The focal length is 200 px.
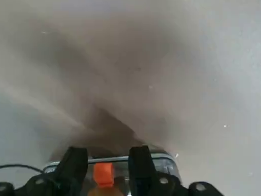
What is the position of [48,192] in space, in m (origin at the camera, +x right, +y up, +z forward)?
(-0.038, -0.044, 0.090)

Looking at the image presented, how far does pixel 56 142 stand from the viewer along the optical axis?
0.576 feet

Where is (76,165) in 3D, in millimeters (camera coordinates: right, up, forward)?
(-33, -40, 116)

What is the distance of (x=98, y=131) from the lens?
6.69 inches

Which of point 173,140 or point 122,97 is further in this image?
point 173,140

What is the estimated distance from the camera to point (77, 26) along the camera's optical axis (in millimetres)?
122

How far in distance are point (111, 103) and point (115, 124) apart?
22 mm

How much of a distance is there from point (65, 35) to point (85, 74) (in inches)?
1.19

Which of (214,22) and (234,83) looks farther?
(234,83)

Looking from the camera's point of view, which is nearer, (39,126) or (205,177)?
(39,126)

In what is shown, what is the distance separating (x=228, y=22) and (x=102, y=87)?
95 millimetres

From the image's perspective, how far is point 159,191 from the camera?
0.304 feet

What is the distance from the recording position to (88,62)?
0.135m

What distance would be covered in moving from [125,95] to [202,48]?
64 millimetres

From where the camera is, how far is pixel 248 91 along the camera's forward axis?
0.506 feet

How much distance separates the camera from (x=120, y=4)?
0.116m

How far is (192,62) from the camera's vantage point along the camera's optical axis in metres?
0.138
